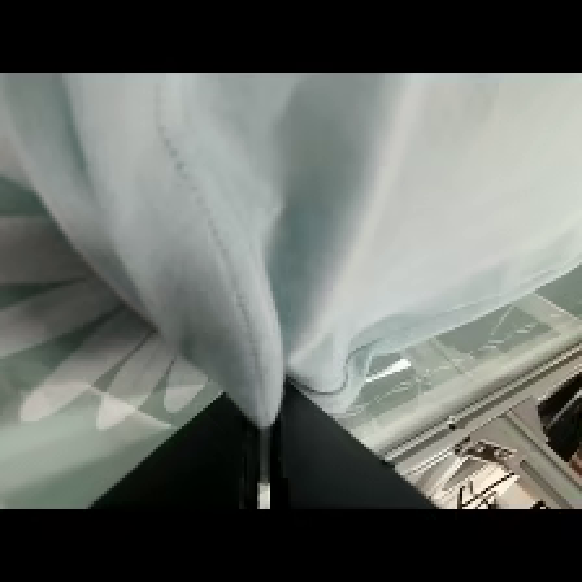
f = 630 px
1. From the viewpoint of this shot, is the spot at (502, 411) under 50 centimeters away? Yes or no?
yes
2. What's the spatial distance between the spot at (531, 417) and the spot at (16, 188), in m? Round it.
0.40 meters
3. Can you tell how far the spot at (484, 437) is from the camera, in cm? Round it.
40 centimeters
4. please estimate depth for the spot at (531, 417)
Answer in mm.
416 millimeters
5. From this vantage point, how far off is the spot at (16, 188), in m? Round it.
0.09 meters
